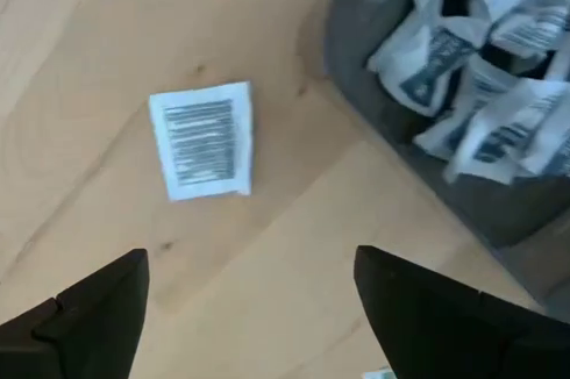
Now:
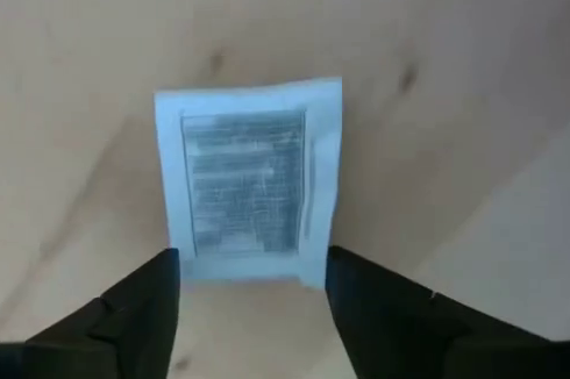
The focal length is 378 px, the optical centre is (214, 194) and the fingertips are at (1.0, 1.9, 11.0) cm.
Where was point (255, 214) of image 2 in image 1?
[210, 159]
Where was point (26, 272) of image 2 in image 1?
[74, 187]
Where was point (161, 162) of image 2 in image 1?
[154, 132]
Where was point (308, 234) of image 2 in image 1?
[240, 167]
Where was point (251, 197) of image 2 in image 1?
[207, 149]
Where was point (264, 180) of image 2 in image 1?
[213, 140]
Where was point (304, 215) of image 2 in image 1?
[239, 156]
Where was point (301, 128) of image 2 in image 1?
[231, 110]
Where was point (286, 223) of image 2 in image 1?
[228, 163]
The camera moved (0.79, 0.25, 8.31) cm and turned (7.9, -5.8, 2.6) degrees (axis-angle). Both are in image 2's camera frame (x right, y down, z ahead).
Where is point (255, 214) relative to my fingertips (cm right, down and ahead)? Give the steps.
Same point in image 1: (210, 159)
Lens distortion: small
Without the rotation = (210, 159) rotated by (-7.9, 5.8, -2.6) degrees = (248, 211)
Parallax in x = 248 − 255 = -7 px, too small to triangulate
Depth by eye ≈ 10.1 cm
Right of the camera = (x − centre x) × depth / focal length = (255 − 214) × 10.1 / 378 = 1.1 cm
Down from the camera = (y − centre y) × depth / focal length = (214 − 194) × 10.1 / 378 = 0.5 cm
From the fingertips = (right, down, depth) − fingertips = (1.1, 0.5, 10.1) − (1.0, 1.9, 11.0) = (0.1, -1.4, -0.9) cm
Would closing now pinch that exact spot? maybe
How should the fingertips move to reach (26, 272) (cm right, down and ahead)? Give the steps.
Same point in image 1: (74, 187)
Lens distortion: small
Without the rotation = (74, 187) rotated by (-7.9, 5.8, -2.6) degrees = (116, 244)
Parallax in x = 116 − 26 = 90 px
Pixels from centre = 116 − 214 = -98 px
Depth = (focal length × move right − pixels from centre × move ahead) / parallax = (378 × 0.79 − (-98) × 8.31) / 90 = (298.62 − (-814.38)) / 90 = 1113 / 90 = 12.4 cm
Right of the camera = (x − centre x) × depth / focal length = (26 − 214) × 12.4 / 378 = -6.2 cm
Down from the camera = (y − centre y) × depth / focal length = (272 − 194) × 12.4 / 378 = 2.6 cm
From the fingertips = (right, down, depth) − fingertips = (-6.2, 2.6, 12.4) − (1.0, 1.9, 11.0) = (-7.2, 0.7, 1.4) cm
Would closing now pinch that exact spot? no
